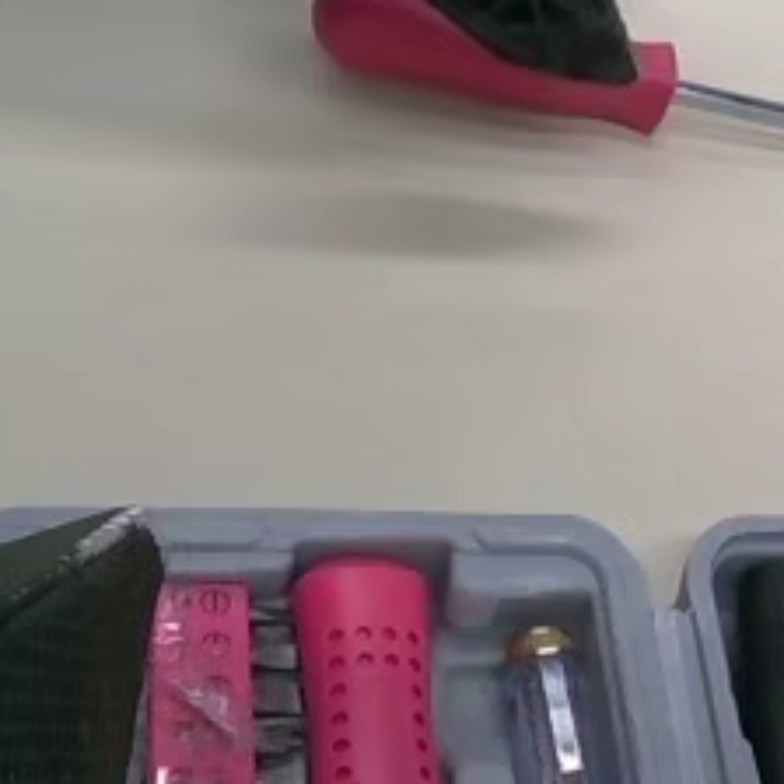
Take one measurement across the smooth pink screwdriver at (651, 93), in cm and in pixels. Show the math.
Real size ≈ 2.2 cm
Opposite edges: (641, 136), (663, 44)
Apparent size = √((663 − 641)² + (136 − 44)²) = 95 px
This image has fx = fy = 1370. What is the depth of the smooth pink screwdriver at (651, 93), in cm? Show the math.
Distance = focal length × real size / apparent size = 1370 × 2.2 / 95 = 31.7 cm
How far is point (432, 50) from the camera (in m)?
0.322
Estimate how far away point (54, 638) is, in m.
0.081
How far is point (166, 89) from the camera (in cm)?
32.2
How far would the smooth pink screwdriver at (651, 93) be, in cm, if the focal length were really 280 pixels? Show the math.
Distance = focal length × real size / apparent size = 280 × 2.2 / 95 = 6.5 cm
